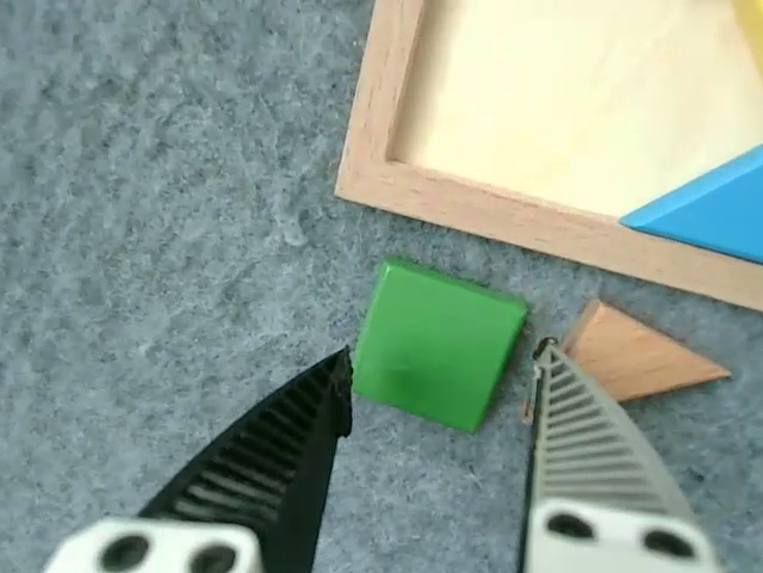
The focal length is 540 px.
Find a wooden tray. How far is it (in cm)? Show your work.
Location: (520, 122)
Edges: (360, 72), (738, 153)
Span in the image = √((738 - 360)² + (153 - 72)²) = 387 px
True span ≈ 8.1 cm
Distance from the camera = focal length · true span / span in the image = 540 · 8.1 / 387 = 11.3 cm
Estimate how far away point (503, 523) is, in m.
0.153
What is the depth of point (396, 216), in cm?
12.9
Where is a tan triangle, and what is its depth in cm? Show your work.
Location: (634, 361)
Edges: (624, 399), (660, 333)
Span in the image = √((660 - 624)² + (399 - 333)²) = 75 px
True span ≈ 1.7 cm
Distance from the camera = focal length · true span / span in the image = 540 · 1.7 / 75 = 12.2 cm
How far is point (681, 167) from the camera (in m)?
0.116
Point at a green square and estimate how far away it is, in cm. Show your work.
Location: (438, 334)
Edges: (364, 323), (502, 367)
Span in the image = √((502 - 364)² + (367 - 323)²) = 145 px
True span ≈ 3.4 cm
Distance from the camera = focal length · true span / span in the image = 540 · 3.4 / 145 = 12.7 cm
